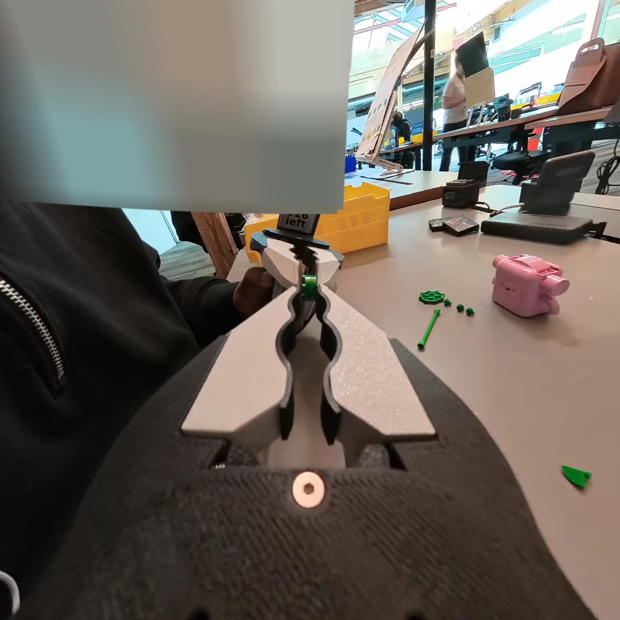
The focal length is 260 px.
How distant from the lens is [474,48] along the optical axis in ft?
6.493

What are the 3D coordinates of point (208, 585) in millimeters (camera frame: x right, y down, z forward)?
(-15, 41, 39)

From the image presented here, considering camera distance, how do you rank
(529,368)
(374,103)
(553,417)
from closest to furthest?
(553,417), (529,368), (374,103)

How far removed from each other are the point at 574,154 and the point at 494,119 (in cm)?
252.2

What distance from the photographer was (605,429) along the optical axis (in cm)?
16.4

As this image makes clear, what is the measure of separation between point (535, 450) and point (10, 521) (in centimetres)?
28.8

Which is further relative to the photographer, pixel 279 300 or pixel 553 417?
pixel 553 417

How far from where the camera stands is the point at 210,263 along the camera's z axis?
332.0 centimetres

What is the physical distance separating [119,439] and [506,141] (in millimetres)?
2786

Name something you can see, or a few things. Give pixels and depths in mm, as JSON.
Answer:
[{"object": "pink lego block", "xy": [523, 285], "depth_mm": 252}]

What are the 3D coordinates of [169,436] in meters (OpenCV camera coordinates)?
(-0.034, 0.030, 0.063)

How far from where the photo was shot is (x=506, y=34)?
4.622 metres

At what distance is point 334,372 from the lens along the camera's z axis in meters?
0.080

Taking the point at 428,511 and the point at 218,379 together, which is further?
the point at 218,379

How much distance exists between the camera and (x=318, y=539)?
4.4 centimetres

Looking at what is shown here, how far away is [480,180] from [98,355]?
77.0cm

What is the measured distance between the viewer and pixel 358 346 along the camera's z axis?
0.296 ft

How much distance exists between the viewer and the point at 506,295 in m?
0.275
